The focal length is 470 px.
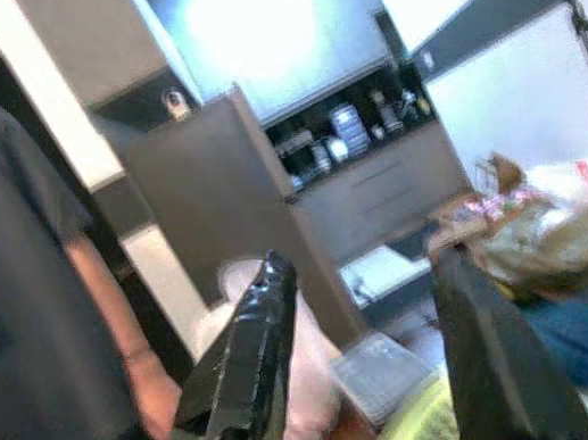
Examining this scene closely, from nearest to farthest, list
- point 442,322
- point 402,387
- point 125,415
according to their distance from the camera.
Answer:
point 442,322 → point 402,387 → point 125,415

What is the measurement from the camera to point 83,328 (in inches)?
28.23

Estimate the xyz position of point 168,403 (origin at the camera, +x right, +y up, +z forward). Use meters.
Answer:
(-0.198, -0.291, 0.740)

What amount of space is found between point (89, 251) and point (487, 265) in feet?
4.17

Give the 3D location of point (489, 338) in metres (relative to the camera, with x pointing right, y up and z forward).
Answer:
(0.031, -0.019, 0.071)

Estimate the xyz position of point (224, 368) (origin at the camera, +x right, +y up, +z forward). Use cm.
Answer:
(-1.0, -2.2, 7.0)

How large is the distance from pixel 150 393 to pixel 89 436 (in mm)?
99

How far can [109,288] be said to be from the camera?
0.78 metres

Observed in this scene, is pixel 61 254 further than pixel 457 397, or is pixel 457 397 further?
pixel 61 254

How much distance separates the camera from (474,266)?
0.09m

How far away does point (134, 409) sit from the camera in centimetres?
71.6

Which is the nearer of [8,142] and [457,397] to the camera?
[457,397]

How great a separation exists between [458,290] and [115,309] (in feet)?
2.52

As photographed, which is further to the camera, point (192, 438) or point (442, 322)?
point (442, 322)

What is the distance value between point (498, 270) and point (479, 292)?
5.142ft

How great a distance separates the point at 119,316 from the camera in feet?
2.51

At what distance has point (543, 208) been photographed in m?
1.48

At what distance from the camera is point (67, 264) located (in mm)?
745

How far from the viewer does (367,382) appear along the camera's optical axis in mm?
508

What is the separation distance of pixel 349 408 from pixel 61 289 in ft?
1.54

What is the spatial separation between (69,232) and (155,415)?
32.0 centimetres

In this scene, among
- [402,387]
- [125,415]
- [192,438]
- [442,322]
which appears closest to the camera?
[192,438]

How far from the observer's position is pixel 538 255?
1.36 meters
